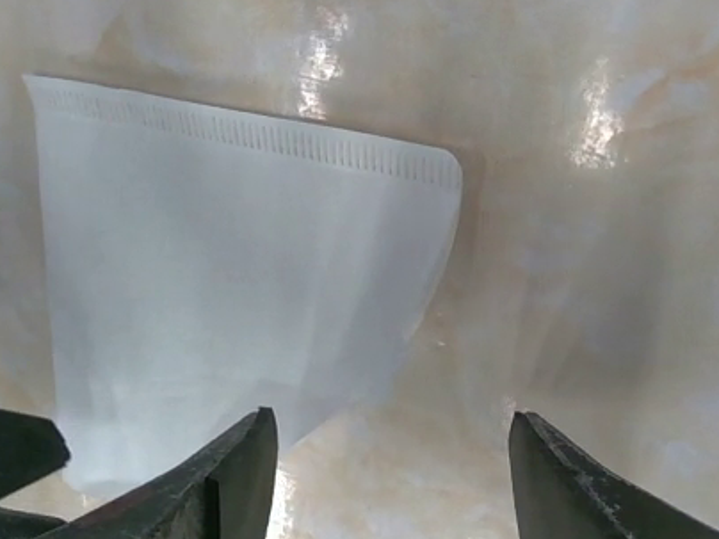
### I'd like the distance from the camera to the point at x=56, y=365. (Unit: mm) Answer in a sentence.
Along the camera's viewing axis, the point at x=56, y=365 is 211 mm out.

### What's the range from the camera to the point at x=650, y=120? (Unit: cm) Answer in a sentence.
The point at x=650, y=120 is at a depth of 13.1 cm.

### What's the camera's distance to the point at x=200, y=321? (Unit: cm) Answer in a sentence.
The point at x=200, y=321 appears at a camera distance of 18.6 cm.

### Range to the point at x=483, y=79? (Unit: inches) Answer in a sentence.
Along the camera's viewing axis, the point at x=483, y=79 is 5.6 in out.

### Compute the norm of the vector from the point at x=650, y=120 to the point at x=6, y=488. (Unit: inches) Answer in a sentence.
A straight line from the point at x=650, y=120 to the point at x=6, y=488 would be 6.7 in long.

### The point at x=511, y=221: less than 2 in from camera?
No

